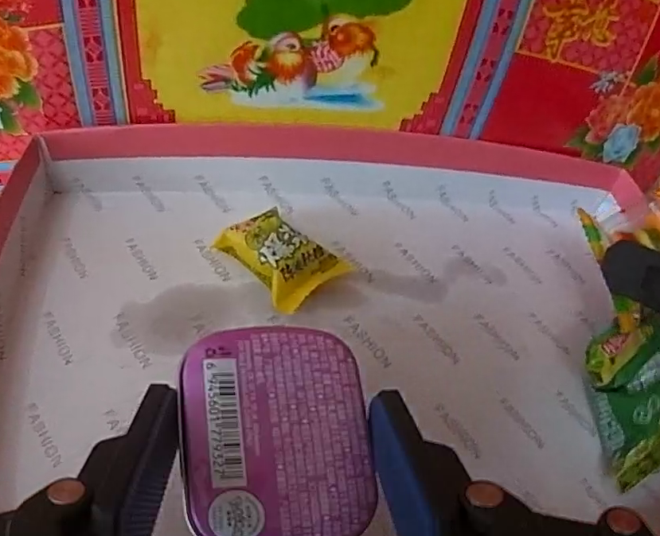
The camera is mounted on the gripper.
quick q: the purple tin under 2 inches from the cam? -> no
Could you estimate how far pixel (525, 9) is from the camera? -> roughly 6.0 inches
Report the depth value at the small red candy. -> small red candy not visible
